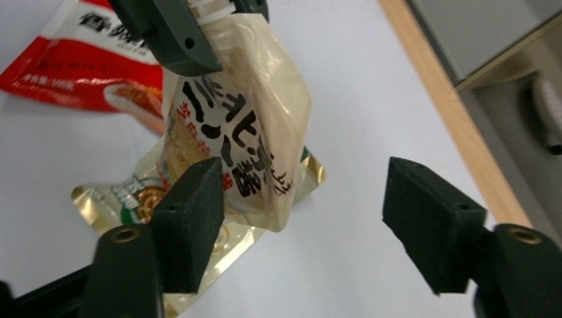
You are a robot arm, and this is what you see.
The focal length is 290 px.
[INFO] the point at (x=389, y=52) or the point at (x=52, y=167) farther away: point at (x=389, y=52)
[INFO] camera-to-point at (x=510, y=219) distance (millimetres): 390
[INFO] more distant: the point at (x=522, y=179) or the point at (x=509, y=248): point at (x=522, y=179)
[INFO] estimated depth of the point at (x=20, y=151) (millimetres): 226
